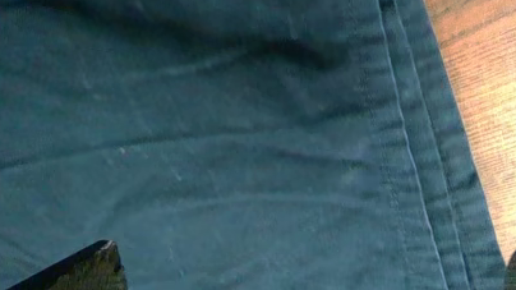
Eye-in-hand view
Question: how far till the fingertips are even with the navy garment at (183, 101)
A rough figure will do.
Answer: Roughly 9 centimetres.

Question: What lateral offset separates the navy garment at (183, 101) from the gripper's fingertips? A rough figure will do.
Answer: I'd say 6 centimetres left.

